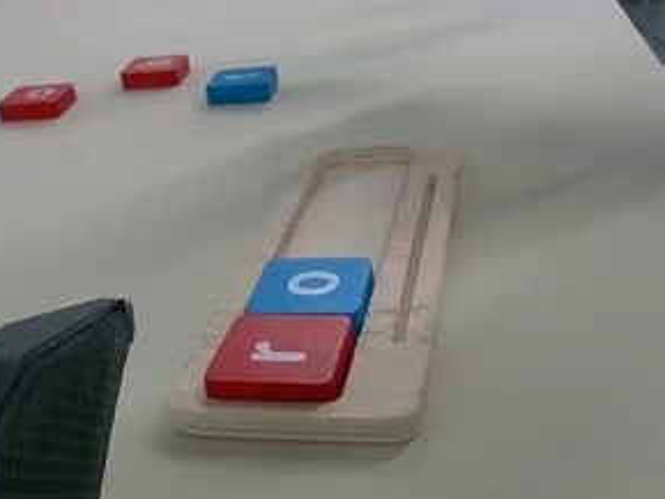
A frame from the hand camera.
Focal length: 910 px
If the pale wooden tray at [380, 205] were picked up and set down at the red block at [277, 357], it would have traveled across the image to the left.
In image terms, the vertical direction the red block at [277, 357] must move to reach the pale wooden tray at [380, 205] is up.
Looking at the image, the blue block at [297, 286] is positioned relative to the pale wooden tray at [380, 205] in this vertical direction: down.
